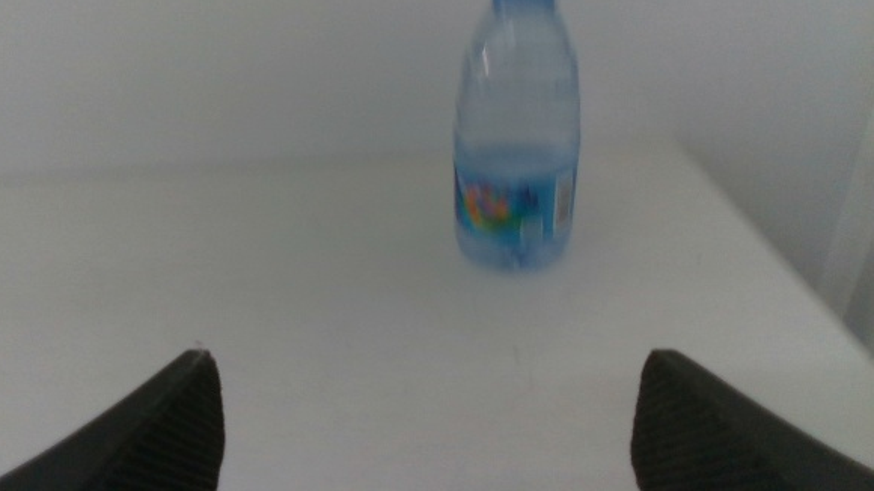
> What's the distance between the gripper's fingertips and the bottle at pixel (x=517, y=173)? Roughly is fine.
Around 0.24 m.
